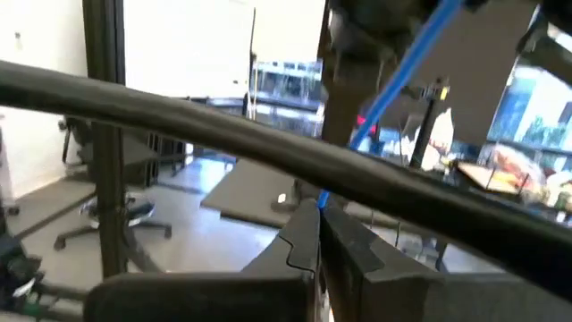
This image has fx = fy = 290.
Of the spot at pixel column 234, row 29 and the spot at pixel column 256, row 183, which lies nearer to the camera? spot at pixel column 256, row 183
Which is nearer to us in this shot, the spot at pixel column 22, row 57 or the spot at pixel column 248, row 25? spot at pixel column 22, row 57
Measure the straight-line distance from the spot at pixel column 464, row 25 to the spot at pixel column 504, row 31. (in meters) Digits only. 0.39
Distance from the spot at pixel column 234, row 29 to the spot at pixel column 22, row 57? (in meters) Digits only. 1.64
